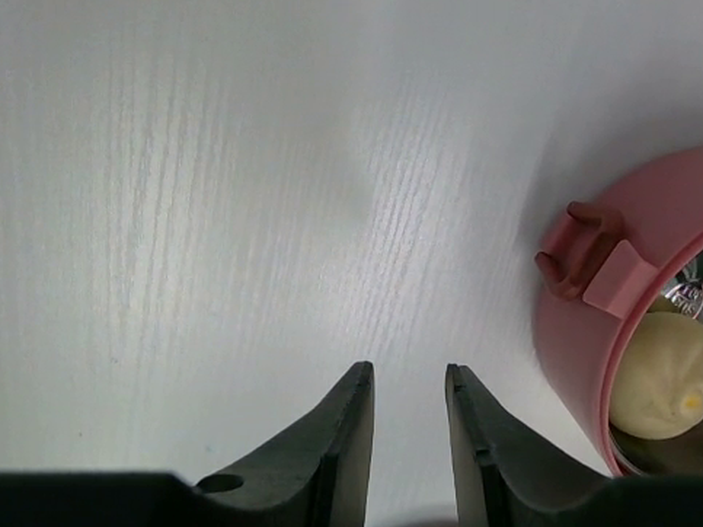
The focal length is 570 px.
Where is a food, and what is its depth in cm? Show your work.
Position in the image: (670, 374)
Endpoints: (646, 439), (692, 320)
Size in the image = √((692 - 646)² + (439 - 320)²) = 128 px
True size ≈ 5.5 cm
Depth = focal length × true size / size in the image = 570 × 5.5 / 128 = 24.5 cm
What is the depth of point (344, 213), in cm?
22.0
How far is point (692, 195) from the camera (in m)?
0.198
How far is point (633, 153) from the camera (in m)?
0.232
